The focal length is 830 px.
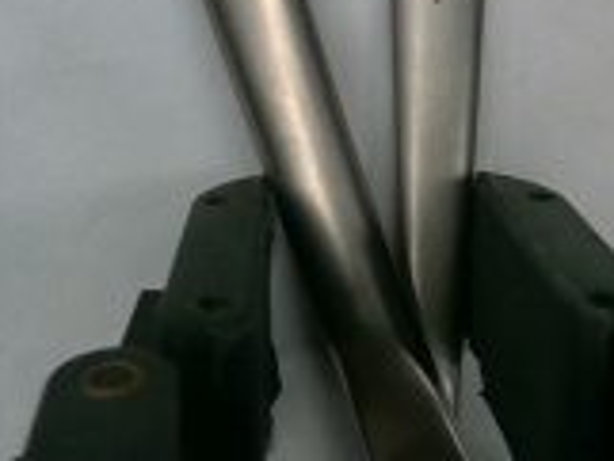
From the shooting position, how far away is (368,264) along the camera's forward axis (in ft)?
0.298

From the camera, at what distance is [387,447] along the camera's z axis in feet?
0.299

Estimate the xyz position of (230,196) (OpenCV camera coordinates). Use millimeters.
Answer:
(-9, -4, 96)

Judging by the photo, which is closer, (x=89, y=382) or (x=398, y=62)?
(x=89, y=382)

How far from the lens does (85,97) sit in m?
0.105

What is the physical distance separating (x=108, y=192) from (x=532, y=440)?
5.9 cm

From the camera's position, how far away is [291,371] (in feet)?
0.357

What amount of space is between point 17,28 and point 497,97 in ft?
0.205

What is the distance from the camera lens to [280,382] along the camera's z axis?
0.107m

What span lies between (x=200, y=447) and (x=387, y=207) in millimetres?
38

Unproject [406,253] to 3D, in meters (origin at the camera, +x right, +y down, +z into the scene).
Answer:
(0.011, 0.002, 0.093)

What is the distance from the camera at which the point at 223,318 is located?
6.9 centimetres

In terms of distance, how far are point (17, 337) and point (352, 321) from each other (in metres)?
0.046

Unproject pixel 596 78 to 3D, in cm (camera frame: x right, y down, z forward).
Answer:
(3.8, -2.0, 10.7)

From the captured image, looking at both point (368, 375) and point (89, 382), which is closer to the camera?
point (89, 382)

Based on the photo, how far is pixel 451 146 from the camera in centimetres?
10.5

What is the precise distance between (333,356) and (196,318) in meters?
0.032

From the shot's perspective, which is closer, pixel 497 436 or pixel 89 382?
pixel 89 382

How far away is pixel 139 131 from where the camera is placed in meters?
0.106

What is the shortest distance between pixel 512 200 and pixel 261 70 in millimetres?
34

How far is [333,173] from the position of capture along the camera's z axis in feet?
0.304
